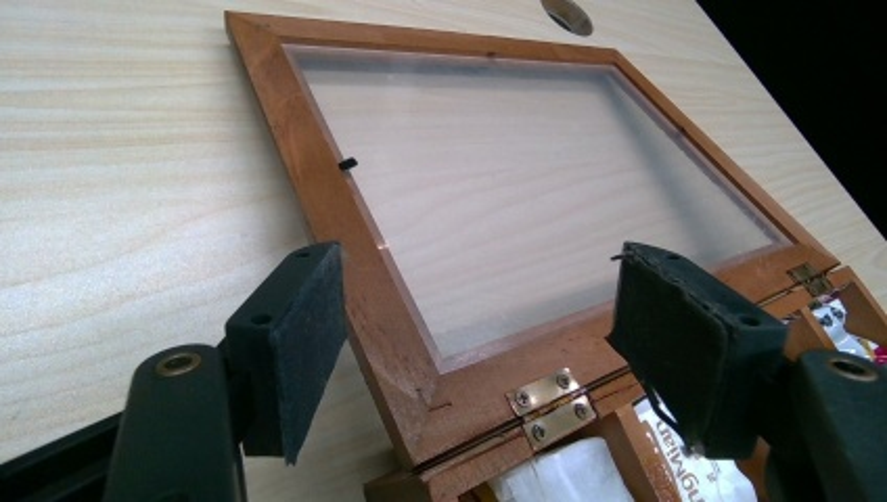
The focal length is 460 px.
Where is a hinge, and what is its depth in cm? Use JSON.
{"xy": [553, 406], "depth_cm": 12.4}
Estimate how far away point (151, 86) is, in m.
0.175
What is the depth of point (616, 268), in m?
0.237
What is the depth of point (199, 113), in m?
0.177
